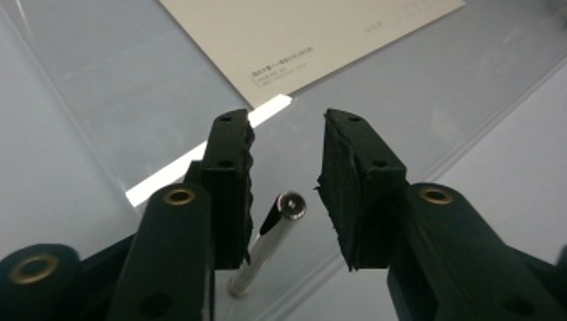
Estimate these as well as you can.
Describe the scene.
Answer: A dark two-jaw gripper is open above a pale surface covered by what looks like a clear sheet. A slim, shiny pen-like object sits between the jaws. Beyond it lies a cream-colored card or booklet with small printed text, and a bright strip of reflected light crosses the surface.
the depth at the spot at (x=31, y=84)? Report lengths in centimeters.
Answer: 15.1 centimetres
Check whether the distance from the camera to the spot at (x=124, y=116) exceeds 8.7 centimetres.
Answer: yes
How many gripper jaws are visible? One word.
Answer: Two
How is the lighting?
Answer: Rather dim, with a bright reflection
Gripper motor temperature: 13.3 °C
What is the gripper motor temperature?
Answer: The gripper motor temperature is 13.3 °C.
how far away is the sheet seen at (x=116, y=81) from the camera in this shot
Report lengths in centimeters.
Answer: 16.4 centimetres
